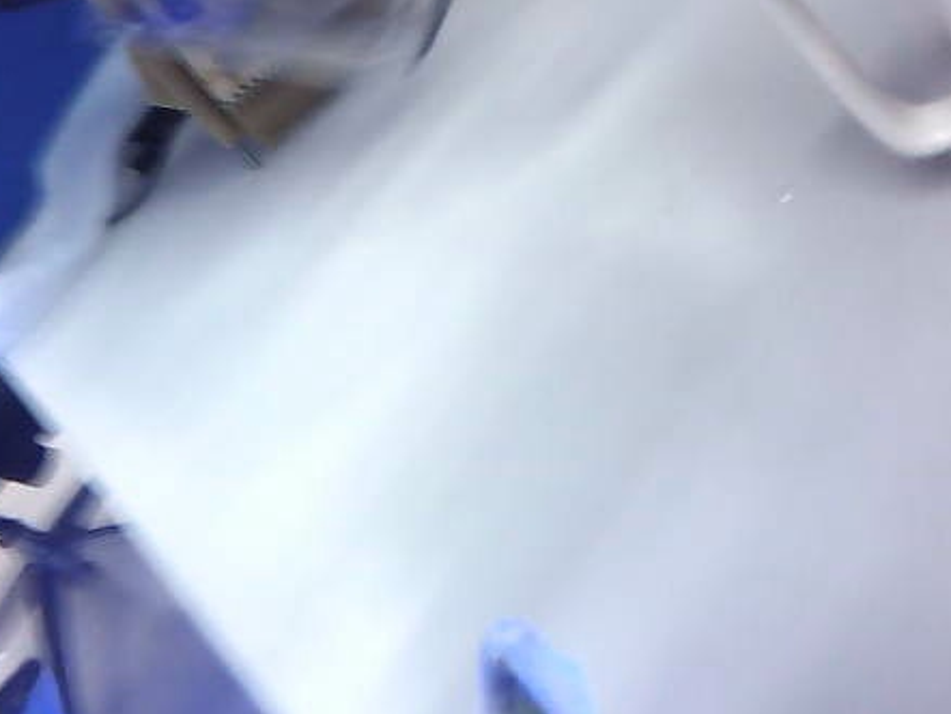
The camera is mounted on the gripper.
Operator: I need to center on the handle. Shift left or right?
Robot: right
Operator: distance camera the handle
Robot: about 0.238 meters
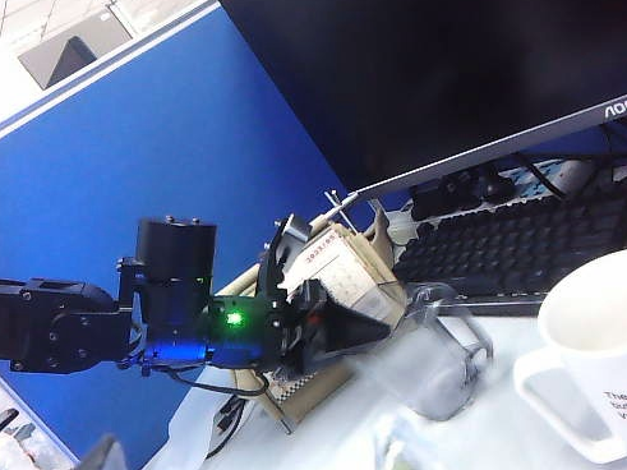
Operator: I need to center on the handle at pixel column 599, row 451. Shift left or right?
Robot: right
Operator: distance camera the cup at pixel column 622, row 321
Robot: about 0.335 meters
